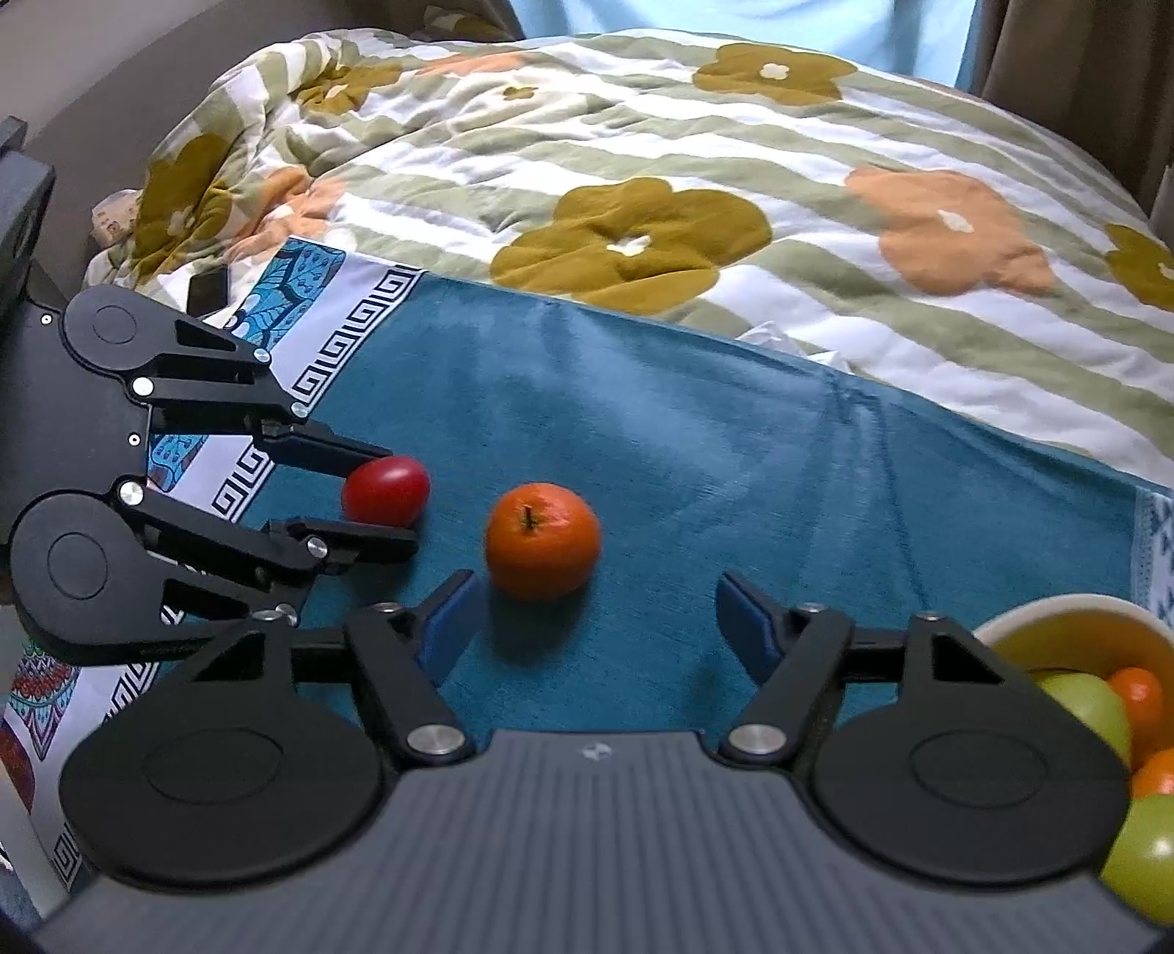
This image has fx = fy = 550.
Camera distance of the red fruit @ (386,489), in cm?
It's about 19.1 cm away.

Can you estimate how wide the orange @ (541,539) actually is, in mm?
About 38 mm.

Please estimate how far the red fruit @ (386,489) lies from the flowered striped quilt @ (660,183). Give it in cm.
About 55.8 cm.

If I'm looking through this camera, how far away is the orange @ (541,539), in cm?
Roughly 16.9 cm from the viewpoint.

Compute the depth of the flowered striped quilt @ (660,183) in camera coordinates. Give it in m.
The flowered striped quilt @ (660,183) sits about 0.607 m away.

